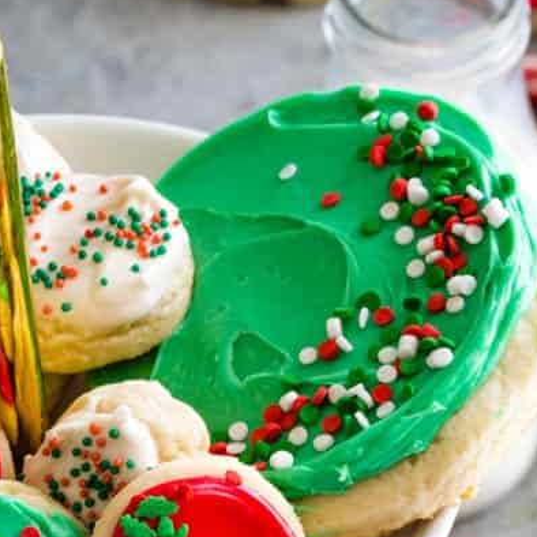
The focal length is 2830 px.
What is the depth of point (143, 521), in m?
0.451
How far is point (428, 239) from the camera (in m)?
0.473
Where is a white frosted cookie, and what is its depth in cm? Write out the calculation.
Pixel: (104, 266)
Opposite edges: (93, 173), (115, 361)
Span in pixels = sqrt((115 - 93)**2 + (361 - 173)**2) = 189 px
Real span ~ 3.2 cm
Depth = focal length * real span / span in pixels = 2830 * 3.2 / 189 = 47.9 cm
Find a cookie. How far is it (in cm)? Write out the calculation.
Pixel: (363, 307)
Opposite edges: (326, 94), (404, 524)
Span in pixels = sqrt((404 - 326)**2 + (524 - 94)**2) = 437 px
Real span ~ 7.3 cm
Depth = focal length * real span / span in pixels = 2830 * 7.3 / 437 = 47.3 cm
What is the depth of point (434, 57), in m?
0.675
